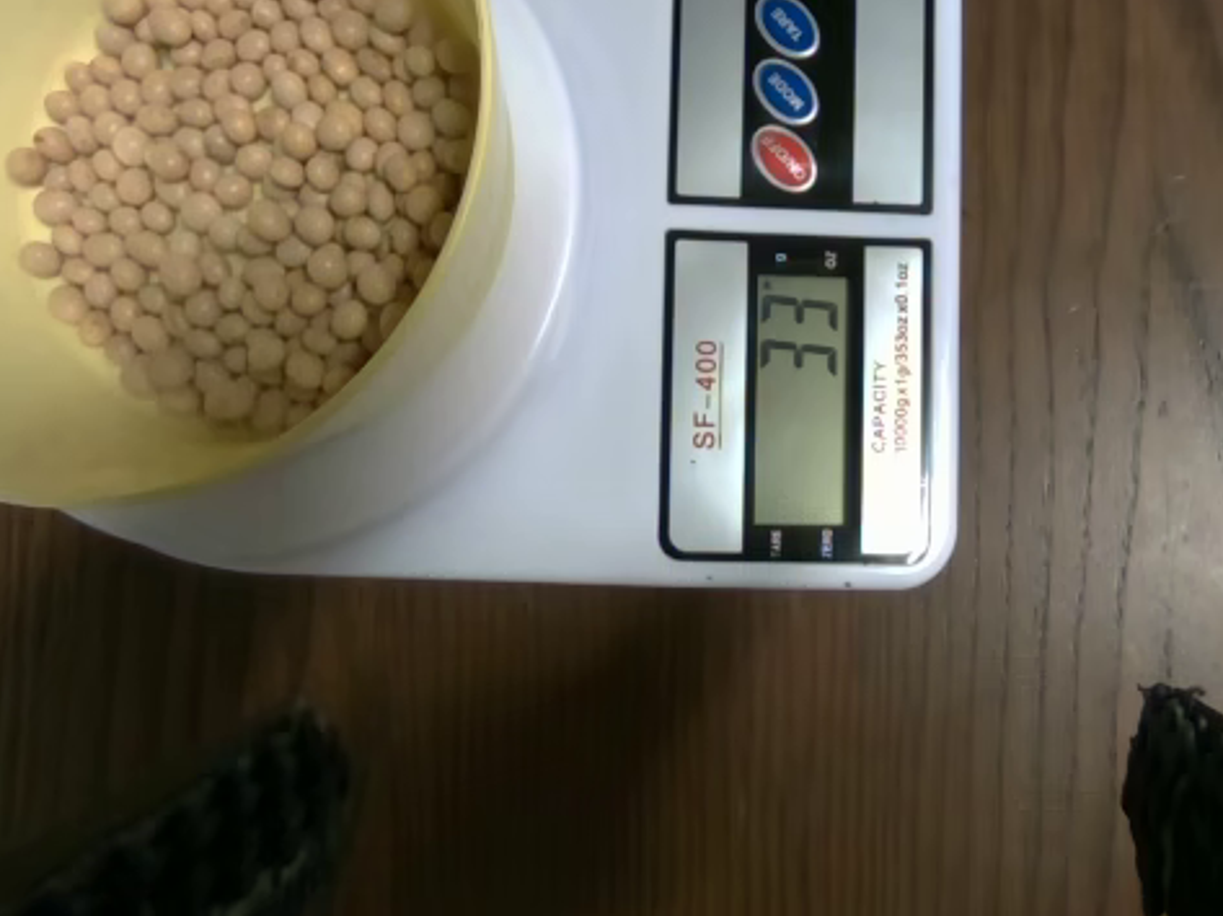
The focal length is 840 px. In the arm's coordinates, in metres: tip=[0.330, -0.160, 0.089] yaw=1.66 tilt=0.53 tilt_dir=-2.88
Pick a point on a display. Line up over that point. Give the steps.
Display: at (805, 399)
Spot straight below the gripper: (777, 631)
Gap right in the image ≈ 0.007 m
Gap up in the image ≈ 0.051 m
Image right, in the arm's axes = (cos(yaw), sin(yaw)) = (cos(1.66), sin(1.66)) = (-0.089, 0.996)
Image up, in the arm's axes = (-sin(yaw), cos(yaw)) = (-0.996, -0.089)
Move = gap right · image right + gap up · image up = 0.007 · (-0.089, 0.996) + 0.051 · (-0.996, -0.089) = (-0.051, 0.002) m
Target = tip + move = (0.330, -0.160) + (-0.051, 0.002) = (0.279, -0.158) m
Length of the move = √((-0.051)² + 0.002²) = 0.051 m
Lined up to begin with (within 0.02 m)? 0.051 ≥ 0.02, so no
